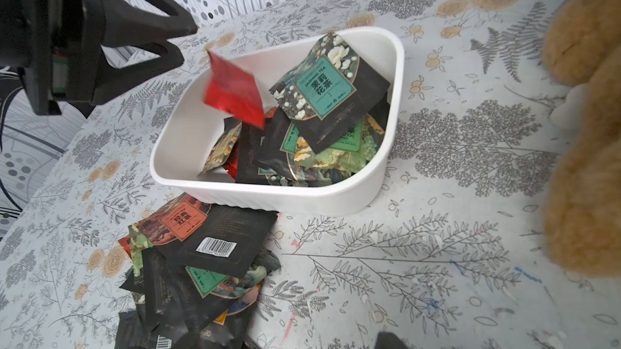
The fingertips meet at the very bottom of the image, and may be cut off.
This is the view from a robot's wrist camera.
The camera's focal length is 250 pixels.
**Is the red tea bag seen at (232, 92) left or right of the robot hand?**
left

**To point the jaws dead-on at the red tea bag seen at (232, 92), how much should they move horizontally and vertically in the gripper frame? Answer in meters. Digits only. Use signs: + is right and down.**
(-0.054, -0.073)

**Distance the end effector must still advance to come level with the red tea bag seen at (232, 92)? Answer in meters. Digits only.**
0.189

